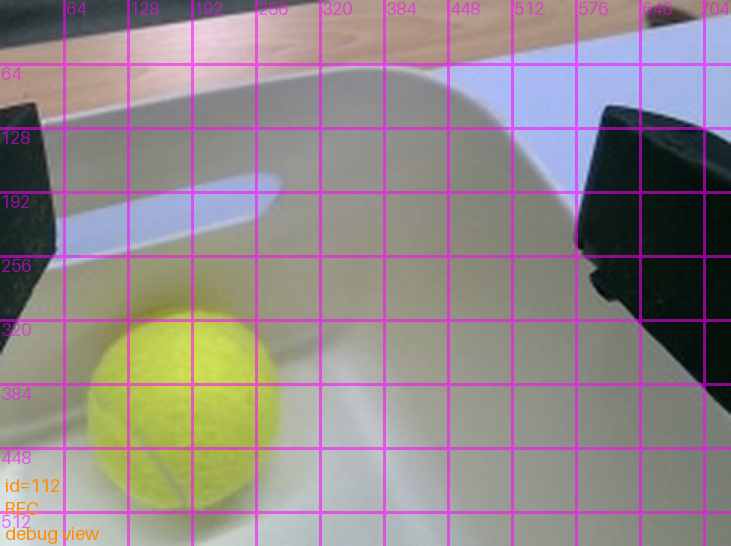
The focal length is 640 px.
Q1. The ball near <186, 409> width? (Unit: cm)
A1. 6.7 centimetres.

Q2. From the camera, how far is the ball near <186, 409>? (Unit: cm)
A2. 20.5 centimetres.

